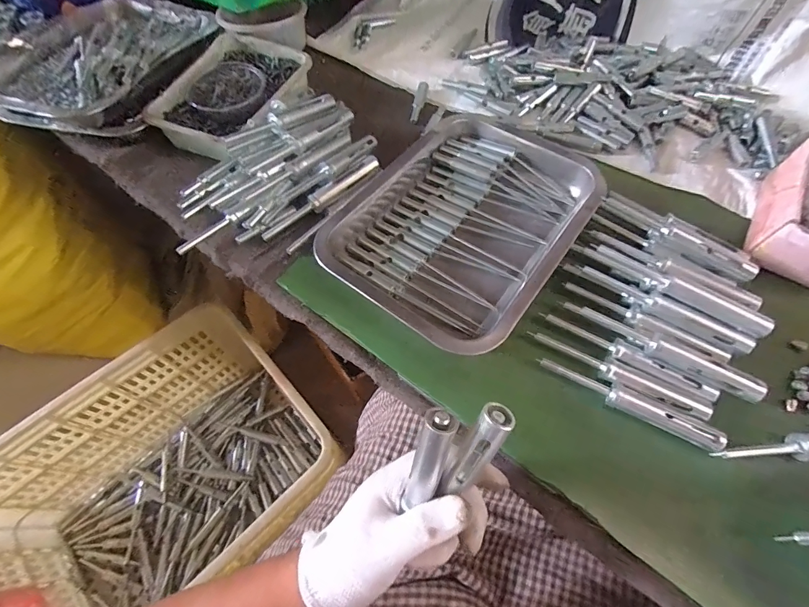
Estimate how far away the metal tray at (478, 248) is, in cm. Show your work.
Edge pixels: (538, 137), (407, 326)
True size ≈ 22.3 cm
Apparent size = √((538 - 407)² + (326 - 137)²) = 230 px
Focal length ≈ 390 px
Distance = focal length · true size / apparent size = 390 · 22.3 / 230 = 37.8 cm
